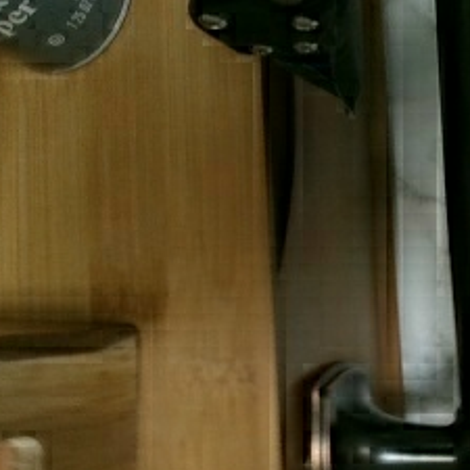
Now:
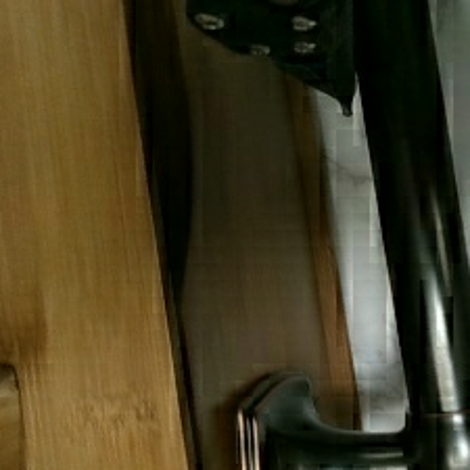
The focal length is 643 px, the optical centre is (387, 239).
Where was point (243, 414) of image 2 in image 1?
[318, 391]
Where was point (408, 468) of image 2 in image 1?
[456, 459]
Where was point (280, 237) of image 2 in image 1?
[353, 242]
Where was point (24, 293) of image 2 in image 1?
[151, 266]
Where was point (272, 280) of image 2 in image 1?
[344, 280]
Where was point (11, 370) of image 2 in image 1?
[133, 330]
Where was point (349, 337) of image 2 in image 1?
[400, 342]
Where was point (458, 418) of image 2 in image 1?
out of view
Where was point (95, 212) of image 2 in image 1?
[219, 203]
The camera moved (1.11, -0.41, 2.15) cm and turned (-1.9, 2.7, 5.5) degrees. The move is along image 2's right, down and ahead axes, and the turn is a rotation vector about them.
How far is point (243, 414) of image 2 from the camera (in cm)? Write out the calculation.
In image 1: (318, 391)
Lens distortion: small
Without the rotation = (318, 391) rotated by (1.9, -2.7, -5.5) degrees = (302, 377)
Disparity in x = 302 − 243 = 59 px
Pixels from centre = 302 − 387 = -85 px
Depth = (focal length × move right − pixels from centre × move ahead) ÷ disparity = (643 × 1.11 − (-85) × 2.15) ÷ 59 = (713.73 − (-182.75)) ÷ 59 = 896.48 ÷ 59 = 15.2 cm
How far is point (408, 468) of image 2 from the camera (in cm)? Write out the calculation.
In image 1: (456, 459)
Lens distortion: small
Without the rotation = (456, 459) rotated by (1.9, -2.7, -5.5) degrees = (444, 428)
Disparity in y = 428 − 468 = -40 px
Pixels from centre = 428 − 239 = 189 px
Depth = (focal length × move down − pixels from centre × move ahead) ÷ disparity = (643 × (-0.41) − 189 × 2.15) ÷ (-40) = (-263.63 − 406.35) ÷ (-40) = -669.98 ÷ (-40) = 16.7 cm
